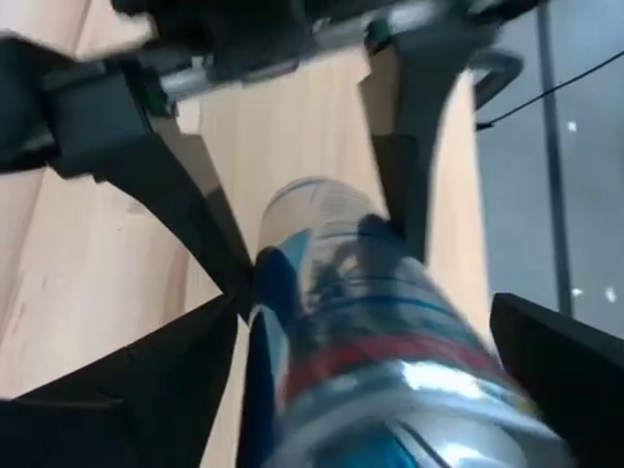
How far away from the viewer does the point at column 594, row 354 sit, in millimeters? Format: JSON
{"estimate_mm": 70}
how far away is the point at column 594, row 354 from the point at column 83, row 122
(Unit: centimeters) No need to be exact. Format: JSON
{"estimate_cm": 12}
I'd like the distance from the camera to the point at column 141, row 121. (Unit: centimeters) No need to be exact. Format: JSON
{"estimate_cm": 11}
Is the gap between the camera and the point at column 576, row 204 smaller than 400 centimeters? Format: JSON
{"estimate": true}
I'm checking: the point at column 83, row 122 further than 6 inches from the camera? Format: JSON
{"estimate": false}
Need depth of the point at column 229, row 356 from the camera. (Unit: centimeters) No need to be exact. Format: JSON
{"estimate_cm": 10}
